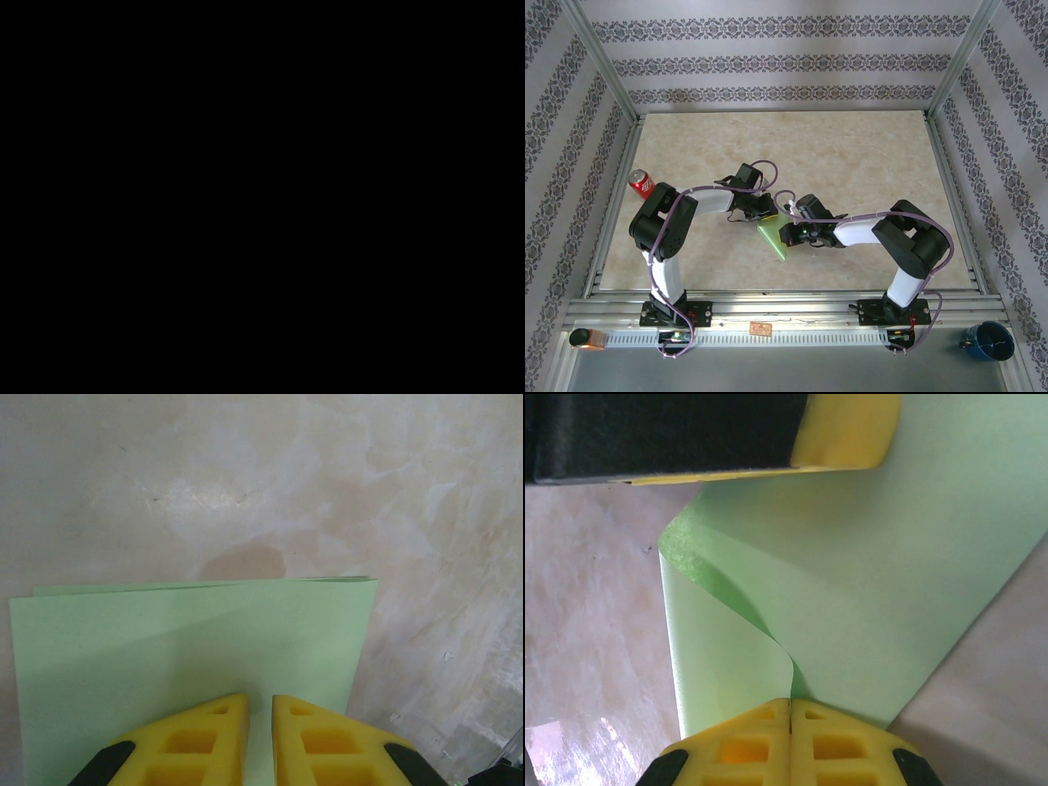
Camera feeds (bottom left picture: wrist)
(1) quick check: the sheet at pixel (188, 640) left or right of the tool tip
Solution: Left!
